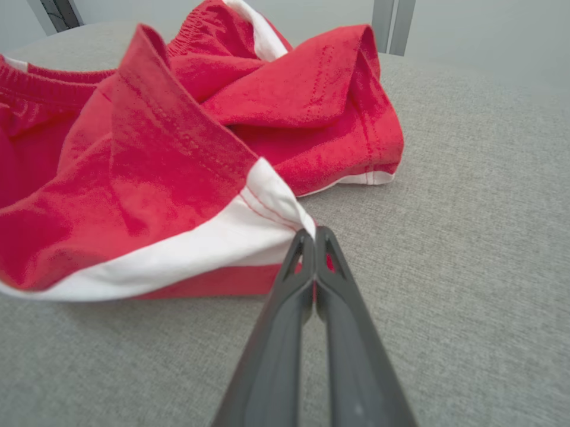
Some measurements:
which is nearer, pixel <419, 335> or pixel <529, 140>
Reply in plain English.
Should be pixel <419, 335>.
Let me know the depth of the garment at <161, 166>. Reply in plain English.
12.4cm.
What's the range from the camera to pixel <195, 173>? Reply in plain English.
12.2cm or so.
